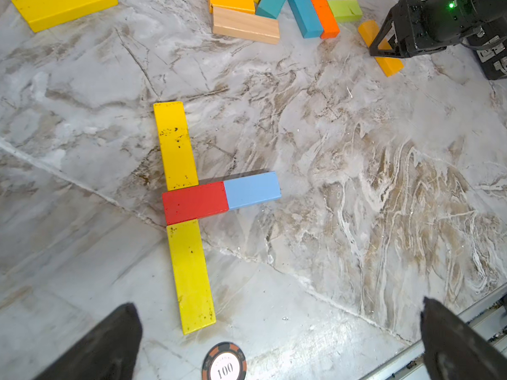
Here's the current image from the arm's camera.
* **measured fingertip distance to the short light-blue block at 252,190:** 208 mm
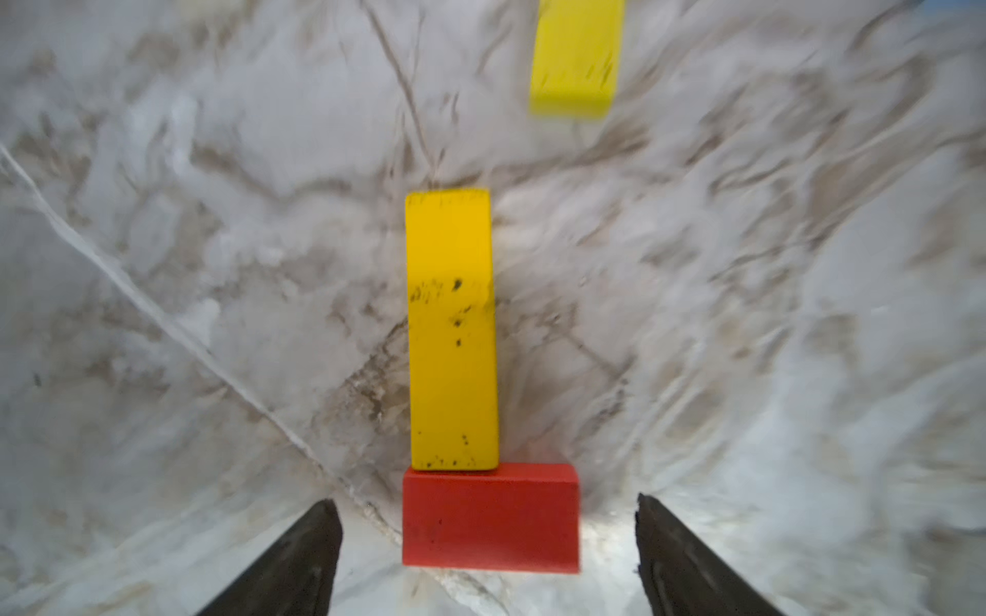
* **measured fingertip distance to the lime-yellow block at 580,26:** 155 mm
